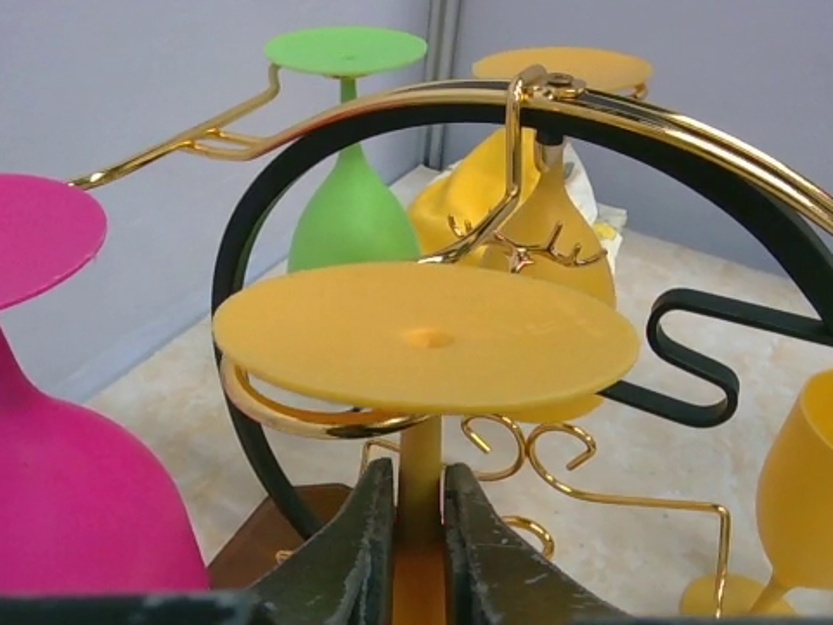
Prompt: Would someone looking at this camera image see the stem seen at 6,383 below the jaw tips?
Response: No.

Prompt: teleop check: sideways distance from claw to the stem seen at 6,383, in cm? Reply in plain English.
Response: The side offset from the fingertips to the stem seen at 6,383 works out to 12.1 centimeters to the left.

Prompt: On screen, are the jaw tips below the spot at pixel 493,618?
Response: No.

